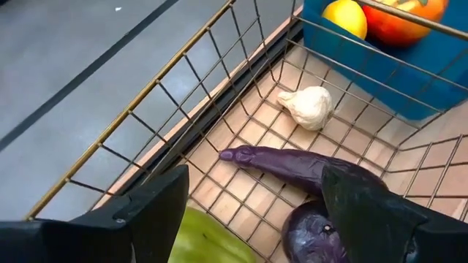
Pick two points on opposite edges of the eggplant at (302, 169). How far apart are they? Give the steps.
True span ≈ 3.4 cm
Endpoints: (298, 187), (307, 151)
Span in pixels = √((307 - 298)² + (187 - 151)²) = 37 px
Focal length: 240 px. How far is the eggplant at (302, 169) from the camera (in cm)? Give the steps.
Distance from the camera = focal length × true span / span in pixels = 240 × 3.4 / 37 = 22.1 cm
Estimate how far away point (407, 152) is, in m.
0.249
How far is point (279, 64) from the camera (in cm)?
30.4
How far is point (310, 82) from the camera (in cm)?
29.2
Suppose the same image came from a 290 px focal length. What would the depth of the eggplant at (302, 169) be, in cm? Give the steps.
Distance from the camera = focal length × true span / span in pixels = 290 × 3.4 / 37 = 26.6 cm
